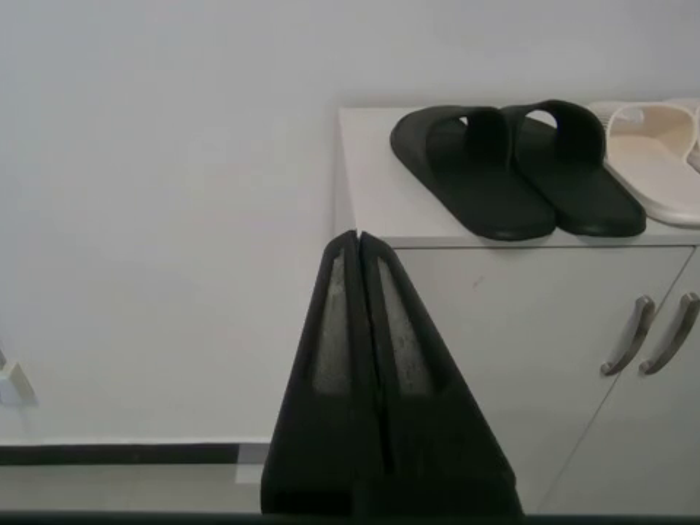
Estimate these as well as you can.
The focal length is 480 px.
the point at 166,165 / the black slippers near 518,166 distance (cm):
35.6
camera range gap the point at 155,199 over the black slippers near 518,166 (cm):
17.1
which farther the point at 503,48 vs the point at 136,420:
point at 136,420
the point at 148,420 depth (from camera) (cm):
75.1
